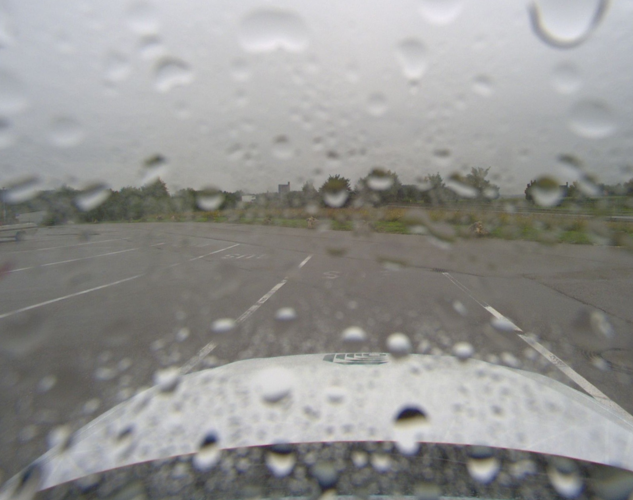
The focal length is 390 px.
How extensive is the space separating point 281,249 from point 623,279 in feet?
34.4

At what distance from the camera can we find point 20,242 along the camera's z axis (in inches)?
784

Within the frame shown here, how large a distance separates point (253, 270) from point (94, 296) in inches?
141

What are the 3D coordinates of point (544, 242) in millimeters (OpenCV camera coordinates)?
(8106, -256, 13016)

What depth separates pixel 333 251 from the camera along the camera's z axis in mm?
13005

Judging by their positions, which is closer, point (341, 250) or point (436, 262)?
point (436, 262)

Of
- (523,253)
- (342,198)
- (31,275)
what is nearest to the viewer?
(31,275)

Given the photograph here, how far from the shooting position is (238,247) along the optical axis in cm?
1562

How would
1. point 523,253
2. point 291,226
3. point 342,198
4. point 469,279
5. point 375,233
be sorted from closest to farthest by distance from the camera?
point 469,279, point 523,253, point 375,233, point 291,226, point 342,198

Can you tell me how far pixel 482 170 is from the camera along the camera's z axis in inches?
2475

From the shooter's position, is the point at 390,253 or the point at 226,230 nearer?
the point at 390,253

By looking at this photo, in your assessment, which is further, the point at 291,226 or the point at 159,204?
the point at 159,204

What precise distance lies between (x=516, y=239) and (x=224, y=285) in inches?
438

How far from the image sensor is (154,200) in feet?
263

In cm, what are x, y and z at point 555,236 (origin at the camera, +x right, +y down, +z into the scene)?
(883, -47, 1346)

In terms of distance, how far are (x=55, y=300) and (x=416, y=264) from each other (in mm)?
7672

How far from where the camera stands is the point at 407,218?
2158cm

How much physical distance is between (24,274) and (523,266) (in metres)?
11.9

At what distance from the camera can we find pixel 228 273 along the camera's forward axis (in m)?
9.61

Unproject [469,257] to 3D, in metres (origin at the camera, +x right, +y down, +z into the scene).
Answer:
(4.37, 0.22, 10.61)

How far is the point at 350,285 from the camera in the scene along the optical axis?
25.0 feet

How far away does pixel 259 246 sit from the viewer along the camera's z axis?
15977 mm

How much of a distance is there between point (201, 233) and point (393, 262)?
15.9m
